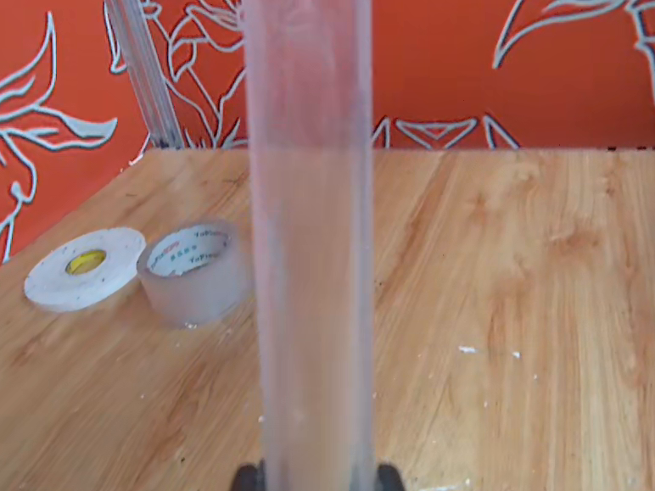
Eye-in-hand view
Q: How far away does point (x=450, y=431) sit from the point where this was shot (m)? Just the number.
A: 0.369
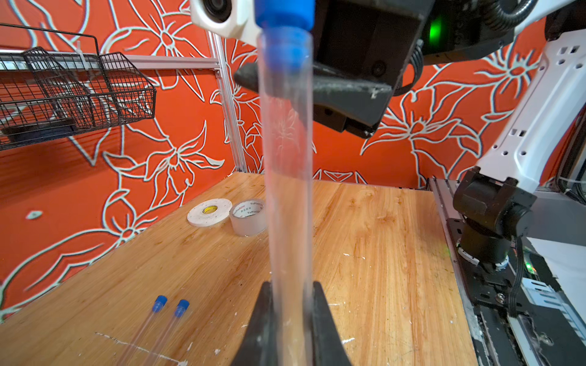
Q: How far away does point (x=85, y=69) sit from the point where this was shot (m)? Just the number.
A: 0.426
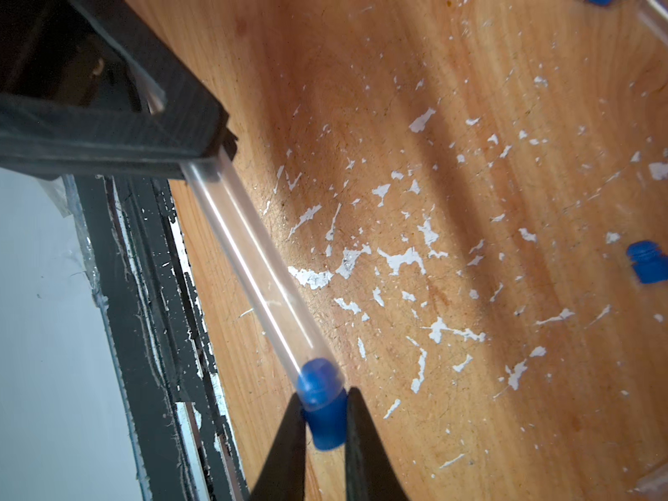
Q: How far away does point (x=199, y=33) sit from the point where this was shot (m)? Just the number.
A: 0.250
